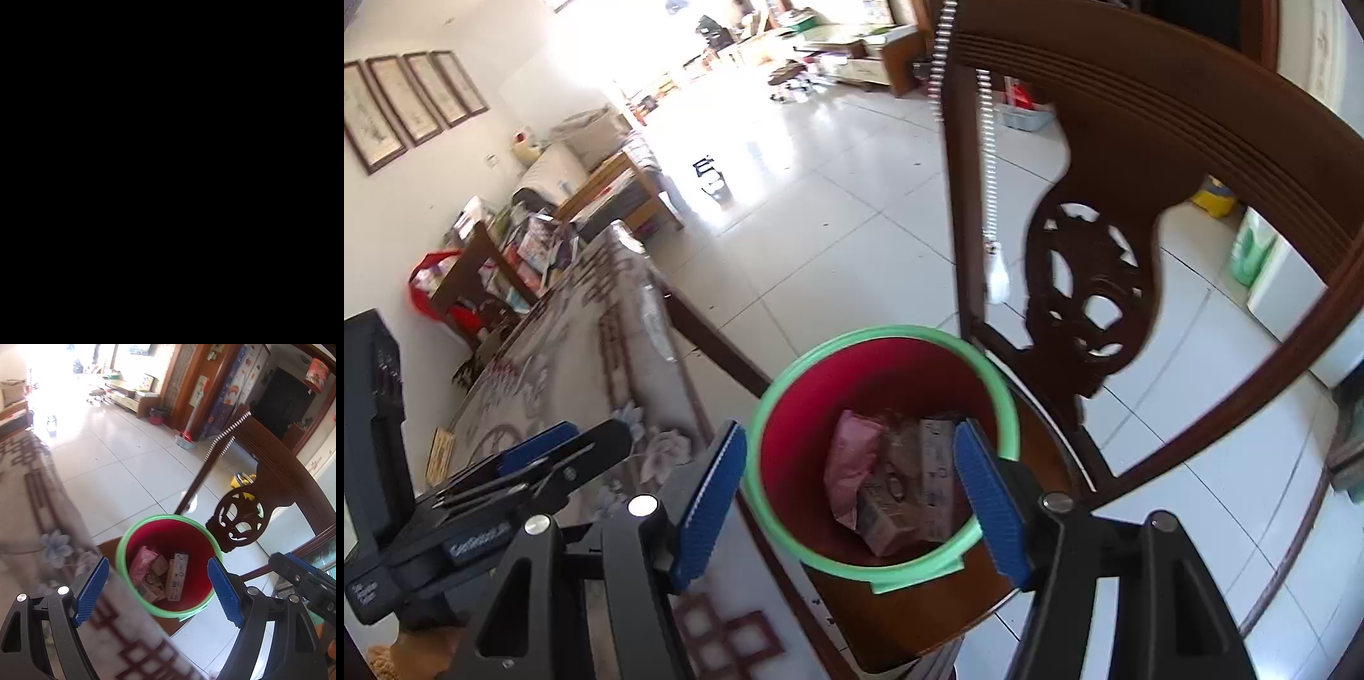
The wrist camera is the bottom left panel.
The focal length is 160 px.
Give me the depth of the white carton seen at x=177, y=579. 0.420 m
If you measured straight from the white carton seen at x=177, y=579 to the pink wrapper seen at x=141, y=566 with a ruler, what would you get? 0.110 m
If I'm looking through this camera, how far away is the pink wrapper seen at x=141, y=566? 0.408 m
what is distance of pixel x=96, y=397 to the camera 2.255 m
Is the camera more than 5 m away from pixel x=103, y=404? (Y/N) N
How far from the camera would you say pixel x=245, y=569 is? 1.164 m
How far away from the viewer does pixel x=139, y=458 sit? 1.548 m
